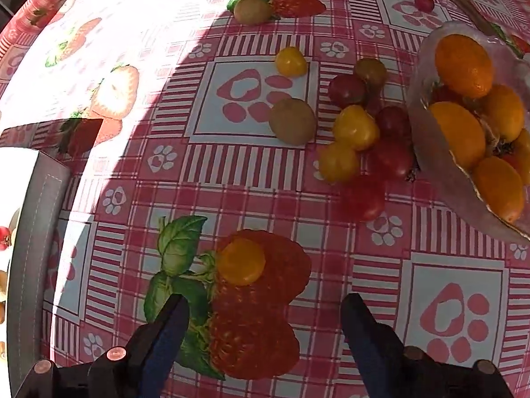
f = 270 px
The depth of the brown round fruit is 12.7 cm.
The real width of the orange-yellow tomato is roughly 2.3 cm.
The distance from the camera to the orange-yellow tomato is 11.8 cm.
